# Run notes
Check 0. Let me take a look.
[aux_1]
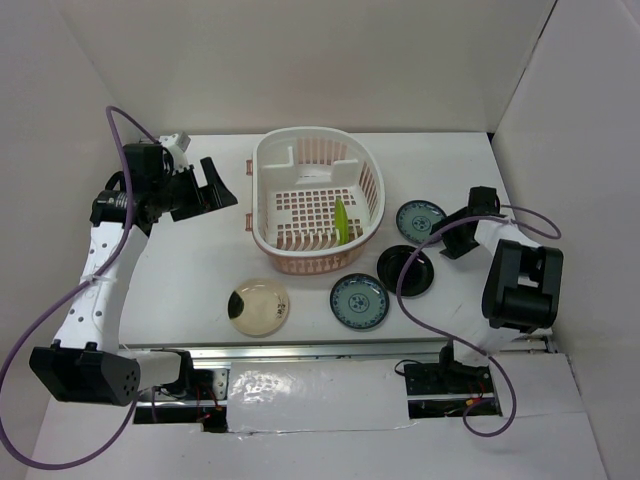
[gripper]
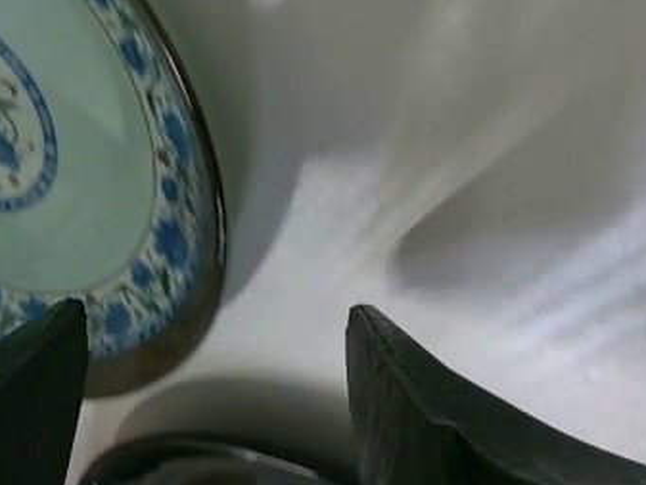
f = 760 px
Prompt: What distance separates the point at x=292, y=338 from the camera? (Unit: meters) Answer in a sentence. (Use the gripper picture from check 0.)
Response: The estimated depth of the point at x=292, y=338 from the camera is 0.179m.

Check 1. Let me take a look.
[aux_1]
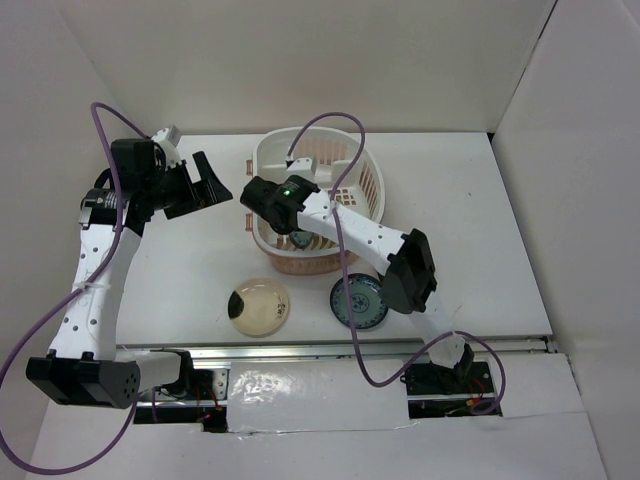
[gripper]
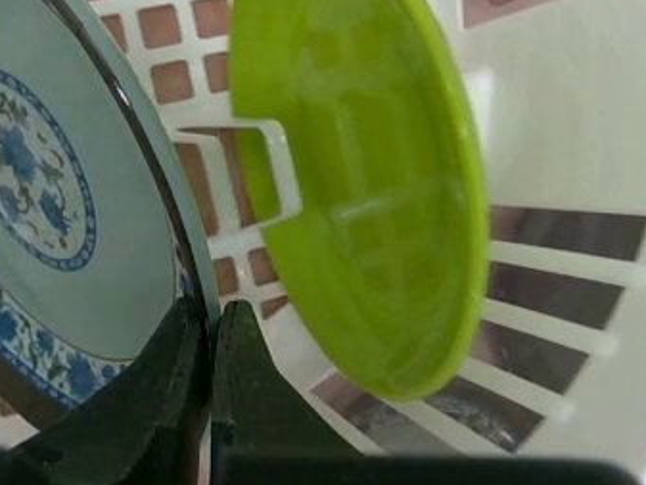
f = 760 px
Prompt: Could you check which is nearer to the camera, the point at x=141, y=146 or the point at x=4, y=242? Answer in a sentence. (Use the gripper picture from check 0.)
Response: Between the point at x=4, y=242 and the point at x=141, y=146, the nearer to the camera turns out to be the point at x=141, y=146.

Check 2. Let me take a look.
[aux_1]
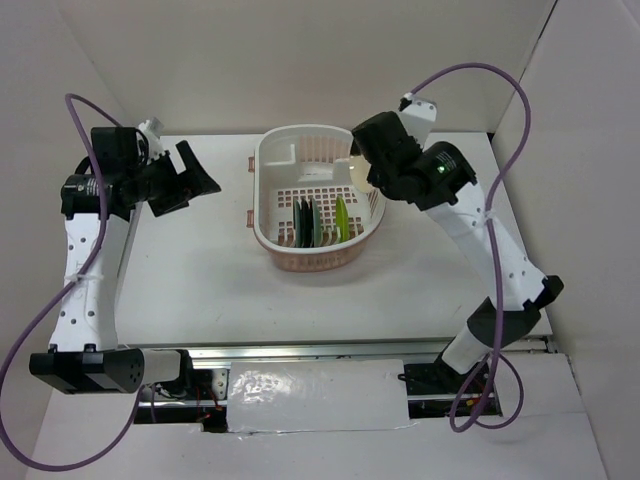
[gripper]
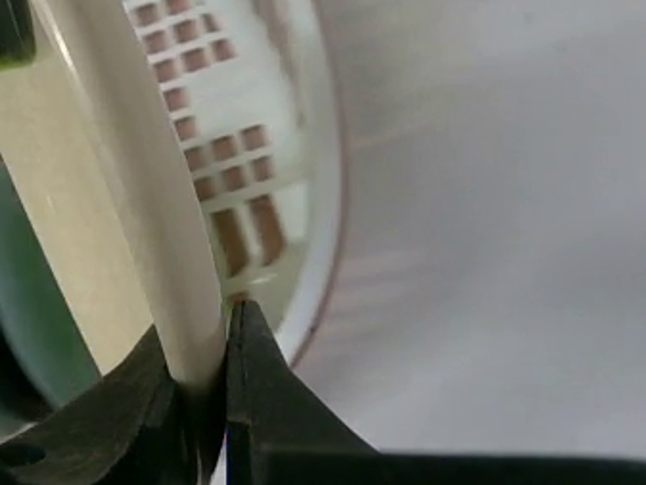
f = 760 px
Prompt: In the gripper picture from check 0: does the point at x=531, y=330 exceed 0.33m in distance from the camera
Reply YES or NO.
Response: NO.

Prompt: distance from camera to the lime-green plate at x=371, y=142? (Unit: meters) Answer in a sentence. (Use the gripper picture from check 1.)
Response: The camera depth at the lime-green plate at x=371, y=142 is 0.226m.

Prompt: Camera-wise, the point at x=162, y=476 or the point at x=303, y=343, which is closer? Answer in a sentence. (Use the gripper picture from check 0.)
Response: Between the point at x=162, y=476 and the point at x=303, y=343, the one that comes first in depth is the point at x=303, y=343.

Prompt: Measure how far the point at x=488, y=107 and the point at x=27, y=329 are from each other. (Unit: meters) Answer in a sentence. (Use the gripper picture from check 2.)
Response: The estimated distance from the point at x=27, y=329 to the point at x=488, y=107 is 0.320m.

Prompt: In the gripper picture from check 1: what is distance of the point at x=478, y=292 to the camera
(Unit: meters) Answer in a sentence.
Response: The point at x=478, y=292 lies at roughly 0.180m from the camera.

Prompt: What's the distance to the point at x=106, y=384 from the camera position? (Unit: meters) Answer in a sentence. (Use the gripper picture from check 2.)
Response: The point at x=106, y=384 is at a depth of 0.097m.

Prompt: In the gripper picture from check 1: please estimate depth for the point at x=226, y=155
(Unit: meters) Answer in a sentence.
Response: The estimated depth of the point at x=226, y=155 from the camera is 0.290m.

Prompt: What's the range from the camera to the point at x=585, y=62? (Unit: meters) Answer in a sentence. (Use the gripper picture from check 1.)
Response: The estimated depth of the point at x=585, y=62 from the camera is 0.254m.

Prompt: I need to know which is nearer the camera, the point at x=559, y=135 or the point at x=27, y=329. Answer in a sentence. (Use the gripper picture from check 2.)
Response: Of the point at x=559, y=135 and the point at x=27, y=329, the shallower in depth is the point at x=27, y=329.

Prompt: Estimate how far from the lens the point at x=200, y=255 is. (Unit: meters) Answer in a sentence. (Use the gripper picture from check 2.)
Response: The point at x=200, y=255 sits 0.116m from the camera.

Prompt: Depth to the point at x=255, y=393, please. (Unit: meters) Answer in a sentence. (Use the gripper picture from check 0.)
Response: The point at x=255, y=393 is at a depth of 0.196m.

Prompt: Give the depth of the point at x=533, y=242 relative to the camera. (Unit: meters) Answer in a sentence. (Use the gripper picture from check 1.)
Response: The photo places the point at x=533, y=242 at a depth of 0.264m.

